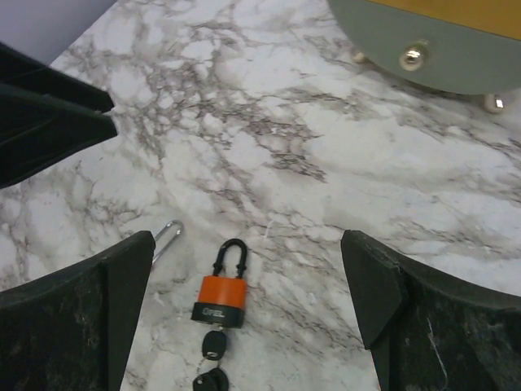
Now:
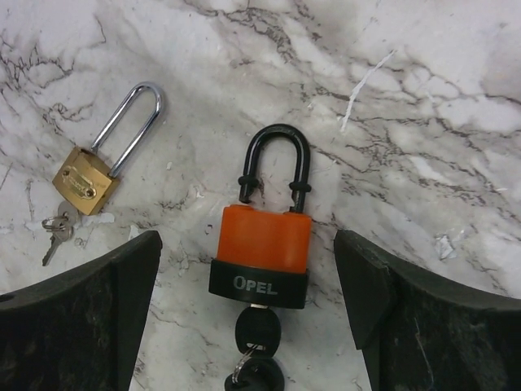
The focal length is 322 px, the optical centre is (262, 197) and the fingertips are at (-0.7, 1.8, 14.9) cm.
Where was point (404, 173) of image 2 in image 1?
[292, 260]
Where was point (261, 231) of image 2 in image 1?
[219, 286]
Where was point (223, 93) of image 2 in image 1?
[210, 225]
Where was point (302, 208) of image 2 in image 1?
[241, 276]
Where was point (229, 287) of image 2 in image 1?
[200, 314]
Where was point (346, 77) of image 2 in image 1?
[265, 218]
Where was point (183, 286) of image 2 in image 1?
[178, 327]
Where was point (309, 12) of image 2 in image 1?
[251, 191]
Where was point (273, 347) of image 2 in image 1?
[221, 354]
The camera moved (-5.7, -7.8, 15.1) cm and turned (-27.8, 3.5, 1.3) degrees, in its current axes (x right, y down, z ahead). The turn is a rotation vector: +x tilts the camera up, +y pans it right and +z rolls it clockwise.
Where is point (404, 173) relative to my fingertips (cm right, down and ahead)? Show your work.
Match in image 1: (292, 260)
Lens distortion: small
Corrected for the turn = (292, 260) rotated by (27.8, -3.5, -1.3) degrees = (272, 100)
Disparity in x = 272 - 404 = -132 px
Pixels from centre = 272 - 262 = 10 px
Depth = (focal length · move right - pixels from centre · move ahead) / disparity = (322 · (-5.7) - 10 · 15.1) / (-132) = (-1835.4 - 151) / (-132) = -1986.4 / (-132) = 15.0 cm
Right of the camera = (x - centre x) · depth / focal length = (404 - 262) · 15.0 / 322 = 6.6 cm
Down from the camera = (y - centre y) · depth / focal length = (173 - 197) · 15.0 / 322 = -1.1 cm
From the fingertips = (right, down, depth) - fingertips = (6.6, -1.1, 15.0) - (-0.7, 1.8, 14.9) = (7.3, -2.9, 0.1) cm
If I closed now, would that point be between the fingertips? no
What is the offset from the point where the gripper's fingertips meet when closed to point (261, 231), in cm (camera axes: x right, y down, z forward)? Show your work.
Match in image 1: (219, 286)
Lens distortion: small
Corrected for the turn = (219, 286) rotated by (27.8, -3.5, -1.3) degrees = (199, 128)
Disparity in y = 128 - 231 = -103 px
Pixels from centre = 128 - 197 = -69 px
Depth = (focal length · move down - pixels from centre · move ahead) / disparity = (322 · (-7.8) - (-69) · 15.1) / (-103) = (-2511.6 - (-1041.9)) / (-103) = -1469.7 / (-103) = 14.3 cm
Right of the camera = (x - centre x) · depth / focal length = (261 - 262) · 14.3 / 322 = 0.0 cm
Down from the camera = (y - centre y) · depth / focal length = (231 - 197) · 14.3 / 322 = 1.5 cm
From the fingertips = (right, down, depth) - fingertips = (0.0, 1.5, 14.3) - (-0.7, 1.8, 14.9) = (0.7, -0.3, -0.6) cm
If I closed now, would that point be between the fingertips? yes
